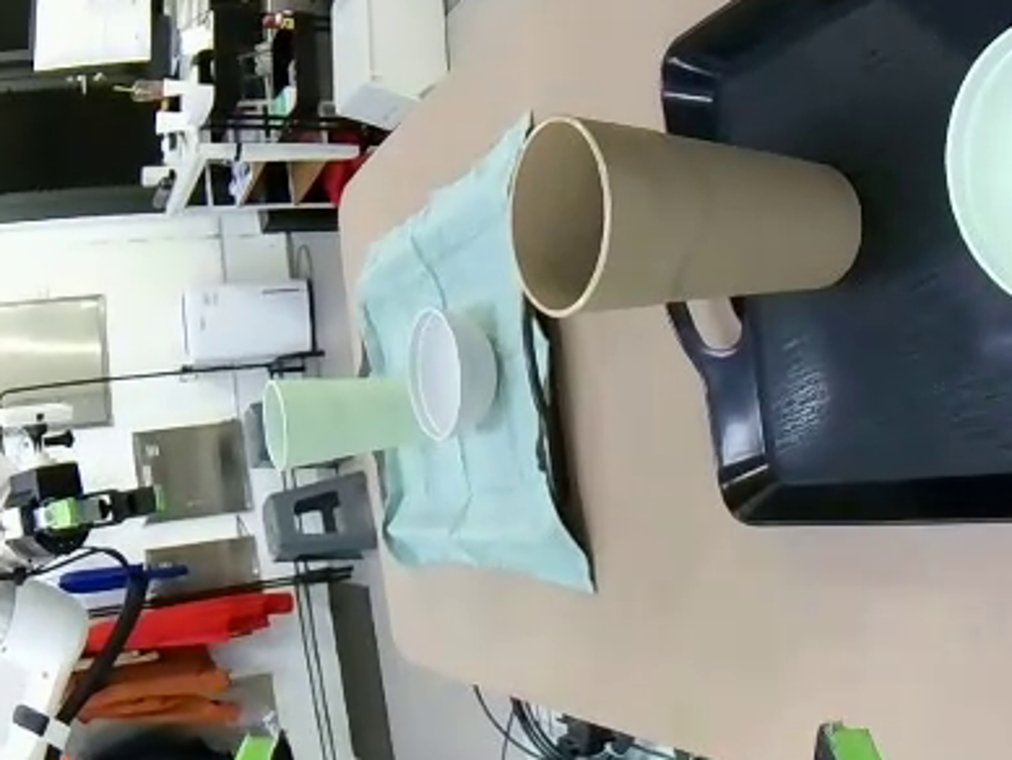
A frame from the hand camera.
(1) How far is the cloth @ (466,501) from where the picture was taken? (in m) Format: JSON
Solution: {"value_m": 0.879}
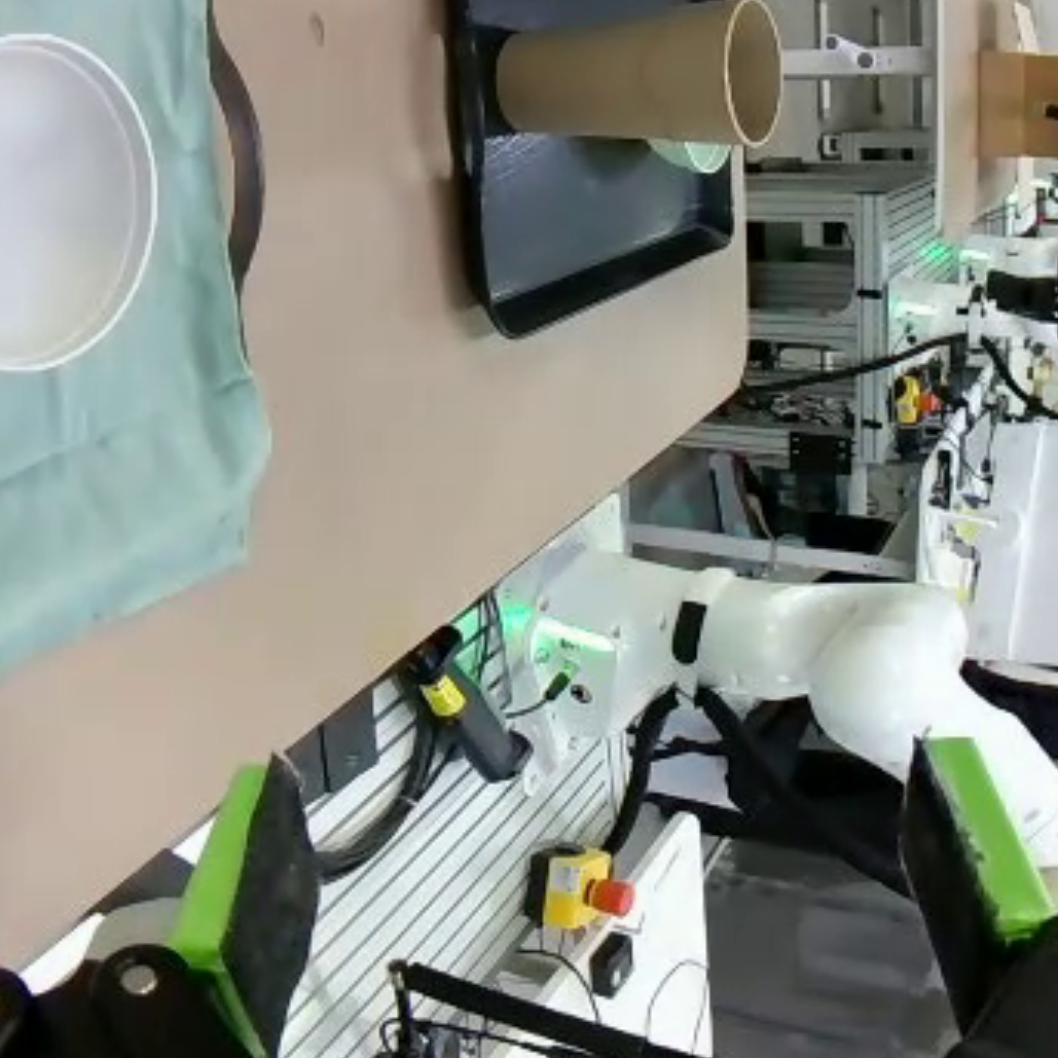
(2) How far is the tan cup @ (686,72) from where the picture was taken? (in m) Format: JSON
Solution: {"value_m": 0.587}
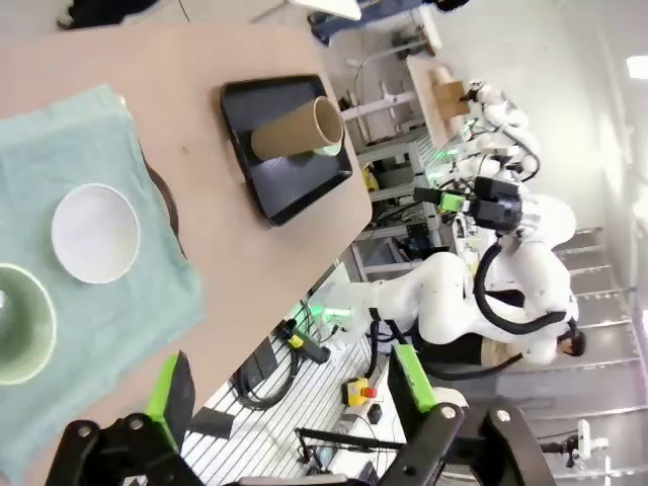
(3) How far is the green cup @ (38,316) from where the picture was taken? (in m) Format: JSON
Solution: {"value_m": 0.242}
